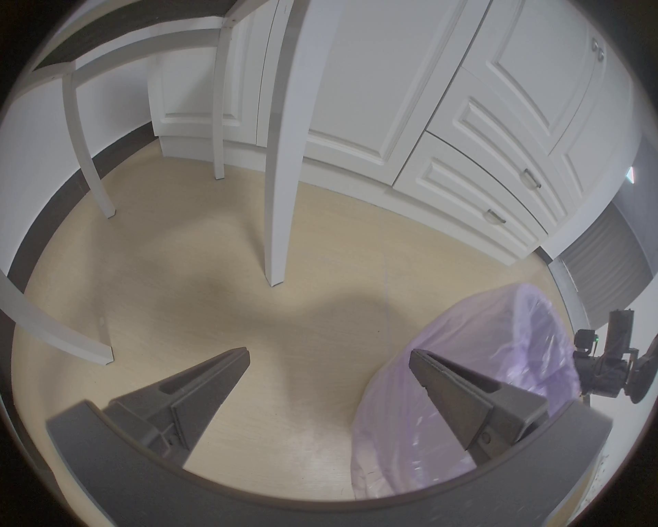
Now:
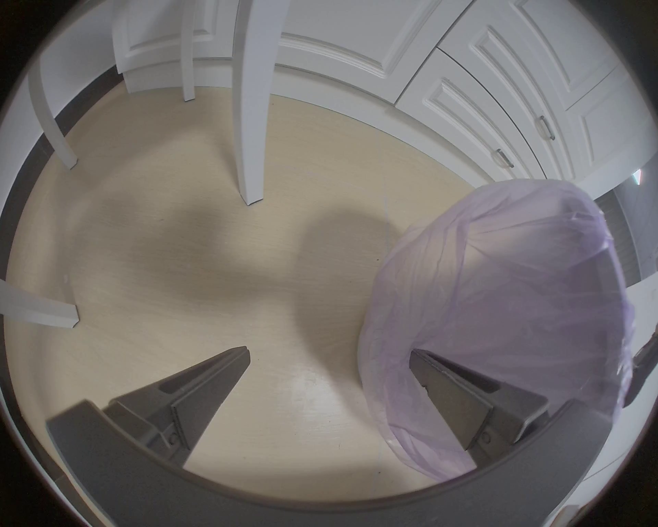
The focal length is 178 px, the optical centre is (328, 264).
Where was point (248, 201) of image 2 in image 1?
[272, 282]
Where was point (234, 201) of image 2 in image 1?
[260, 282]
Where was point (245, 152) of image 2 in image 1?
[273, 253]
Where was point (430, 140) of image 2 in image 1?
[426, 212]
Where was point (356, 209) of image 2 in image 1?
[360, 287]
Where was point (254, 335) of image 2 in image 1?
[272, 394]
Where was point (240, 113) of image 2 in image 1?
[271, 230]
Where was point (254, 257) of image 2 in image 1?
[275, 330]
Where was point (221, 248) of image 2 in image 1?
[249, 322]
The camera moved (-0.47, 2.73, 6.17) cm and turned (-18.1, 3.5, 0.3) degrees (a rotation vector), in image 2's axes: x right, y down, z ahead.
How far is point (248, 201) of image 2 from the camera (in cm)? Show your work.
Match in image 1: (272, 282)
Lens distortion: too large to triangulate
Estimated depth: about 22.0 cm
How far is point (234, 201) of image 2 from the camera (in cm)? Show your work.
Match in image 1: (260, 282)
Lens distortion: too large to triangulate
Estimated depth: about 22.5 cm
